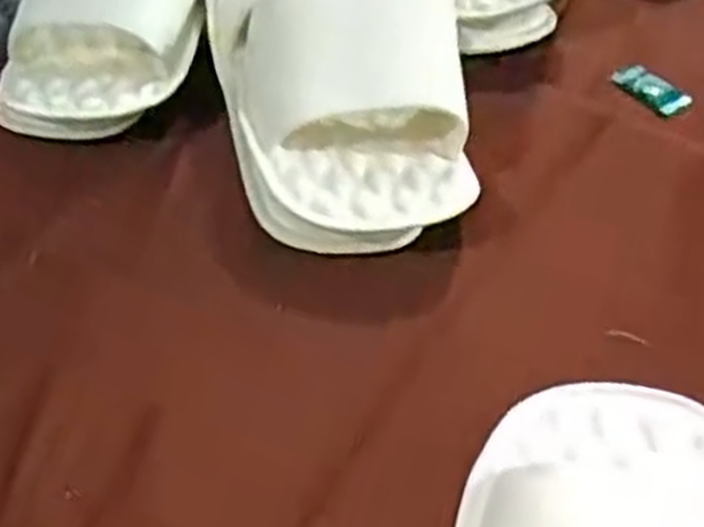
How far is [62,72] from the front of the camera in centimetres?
52.8

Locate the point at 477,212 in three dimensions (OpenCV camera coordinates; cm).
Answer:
(6.4, -2.6, 49.1)

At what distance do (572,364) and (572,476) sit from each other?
0.09 meters

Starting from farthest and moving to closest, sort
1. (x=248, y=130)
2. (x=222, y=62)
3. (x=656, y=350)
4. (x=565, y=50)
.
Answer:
(x=565, y=50)
(x=222, y=62)
(x=248, y=130)
(x=656, y=350)

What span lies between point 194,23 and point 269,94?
97 millimetres

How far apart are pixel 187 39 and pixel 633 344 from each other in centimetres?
28.6

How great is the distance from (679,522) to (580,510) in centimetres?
3.7

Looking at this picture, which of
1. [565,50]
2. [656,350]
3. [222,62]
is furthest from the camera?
[565,50]

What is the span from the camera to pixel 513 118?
0.54m

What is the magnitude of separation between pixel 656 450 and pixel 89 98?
32.7 centimetres

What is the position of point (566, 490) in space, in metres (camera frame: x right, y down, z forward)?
(0.074, 0.079, 0.333)

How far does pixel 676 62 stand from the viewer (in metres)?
0.57

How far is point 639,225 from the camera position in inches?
18.94

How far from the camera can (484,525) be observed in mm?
339

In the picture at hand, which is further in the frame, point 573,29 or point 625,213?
point 573,29

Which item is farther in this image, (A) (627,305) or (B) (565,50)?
(B) (565,50)

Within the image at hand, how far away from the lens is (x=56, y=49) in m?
0.55

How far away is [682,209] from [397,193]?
0.15 m

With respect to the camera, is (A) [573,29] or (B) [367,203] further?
(A) [573,29]

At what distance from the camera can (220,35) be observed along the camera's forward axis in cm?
53.0

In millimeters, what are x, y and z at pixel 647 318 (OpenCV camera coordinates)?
(136, 25, 442)

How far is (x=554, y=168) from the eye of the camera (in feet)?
1.68

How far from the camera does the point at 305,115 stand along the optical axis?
0.47 m
